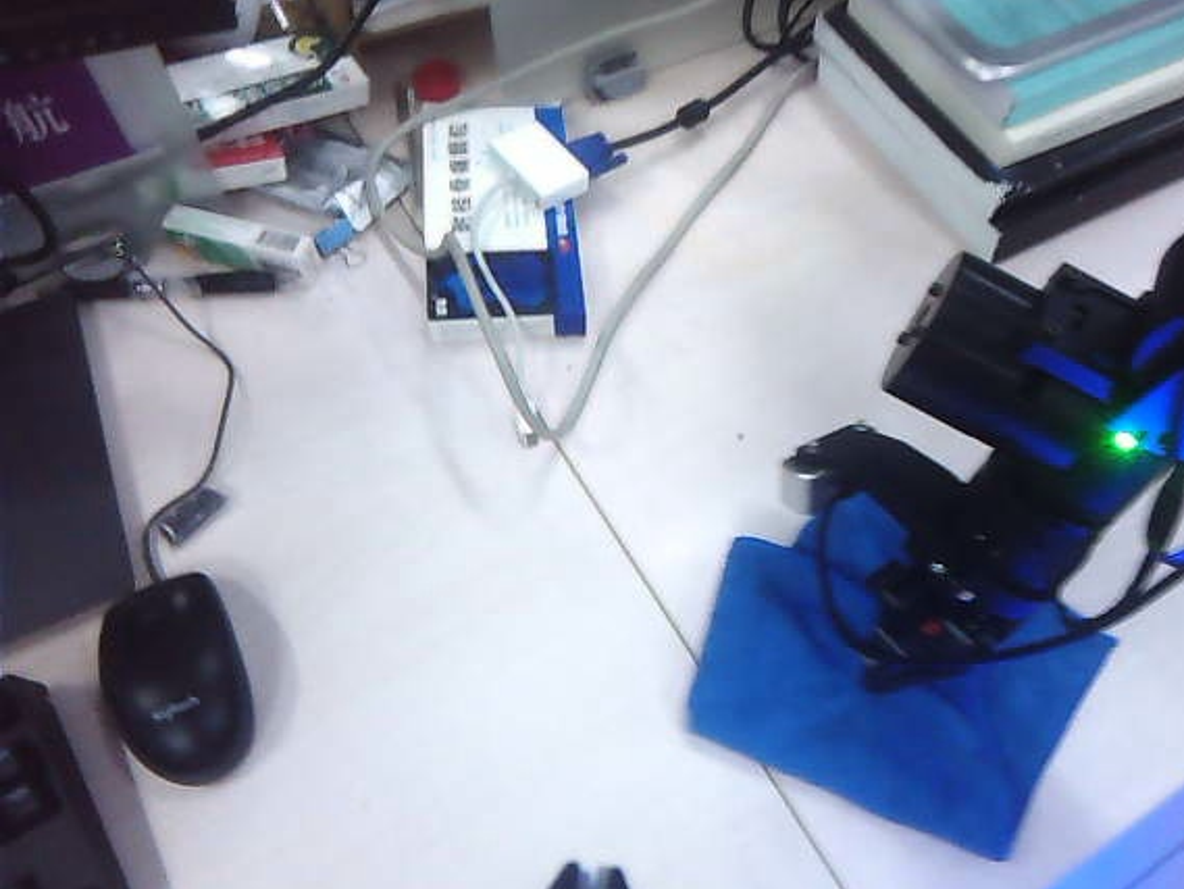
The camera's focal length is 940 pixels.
Seen from the camera, the black mouse lies at a depth of 45.3 centimeters.
The estimate for the length of the black mouse is 10.4 centimeters.
